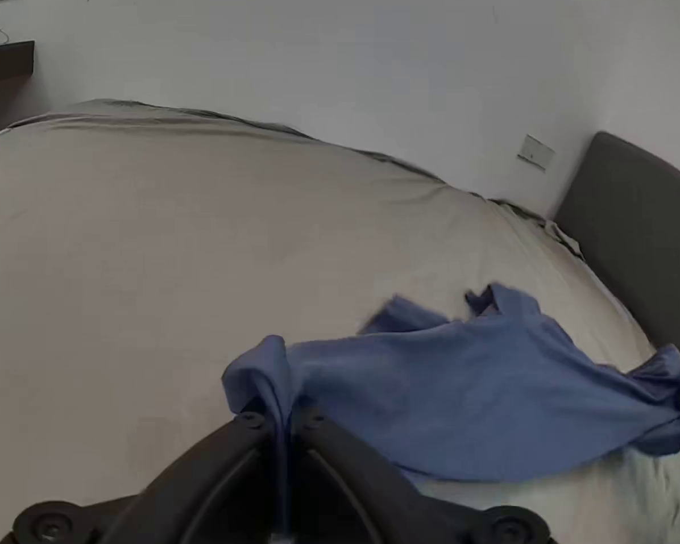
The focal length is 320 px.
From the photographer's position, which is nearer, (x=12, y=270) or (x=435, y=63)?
(x=12, y=270)

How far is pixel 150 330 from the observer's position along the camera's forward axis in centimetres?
26.5

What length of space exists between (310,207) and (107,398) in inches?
18.31

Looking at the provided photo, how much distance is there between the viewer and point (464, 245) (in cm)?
70.2

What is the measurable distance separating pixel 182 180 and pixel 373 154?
2.396 ft

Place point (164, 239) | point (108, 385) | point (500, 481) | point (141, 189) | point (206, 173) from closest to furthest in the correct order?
point (108, 385) → point (500, 481) → point (164, 239) → point (141, 189) → point (206, 173)

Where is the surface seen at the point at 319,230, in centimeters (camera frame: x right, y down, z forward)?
(-3.3, -6.8, 52.6)

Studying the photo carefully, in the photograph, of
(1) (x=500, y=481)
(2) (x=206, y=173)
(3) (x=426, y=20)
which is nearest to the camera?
(1) (x=500, y=481)

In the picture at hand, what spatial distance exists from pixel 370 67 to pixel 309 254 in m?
0.78

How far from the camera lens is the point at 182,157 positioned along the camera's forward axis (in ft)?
1.97

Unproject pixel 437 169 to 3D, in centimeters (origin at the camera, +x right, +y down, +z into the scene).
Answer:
(37.0, -37.2, 113.8)

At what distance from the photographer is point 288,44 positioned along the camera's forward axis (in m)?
0.83

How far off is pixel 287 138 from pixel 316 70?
9.74 inches

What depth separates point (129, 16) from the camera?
2.212 ft

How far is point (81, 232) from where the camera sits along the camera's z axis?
12.79 inches

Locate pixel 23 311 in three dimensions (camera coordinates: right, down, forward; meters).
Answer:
(-0.305, 0.043, 0.208)

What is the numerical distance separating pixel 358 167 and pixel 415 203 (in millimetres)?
214

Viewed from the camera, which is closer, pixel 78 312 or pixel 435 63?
pixel 78 312

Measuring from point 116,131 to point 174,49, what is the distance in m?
0.40

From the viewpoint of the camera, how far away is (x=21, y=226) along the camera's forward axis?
0.28 meters

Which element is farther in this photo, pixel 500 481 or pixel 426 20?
pixel 426 20

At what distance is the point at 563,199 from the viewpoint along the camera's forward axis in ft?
4.03

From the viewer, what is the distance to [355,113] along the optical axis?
0.99 m
